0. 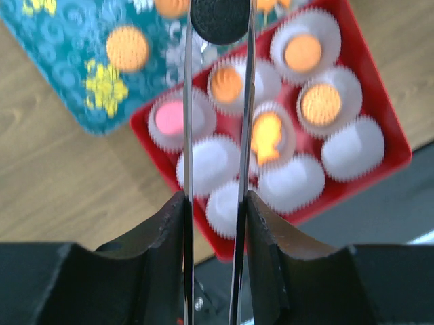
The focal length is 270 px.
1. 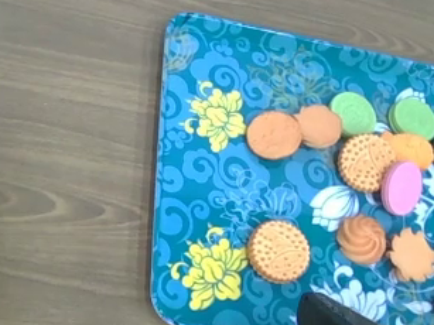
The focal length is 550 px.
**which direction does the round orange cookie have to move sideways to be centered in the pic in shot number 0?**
left

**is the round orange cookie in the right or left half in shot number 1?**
right

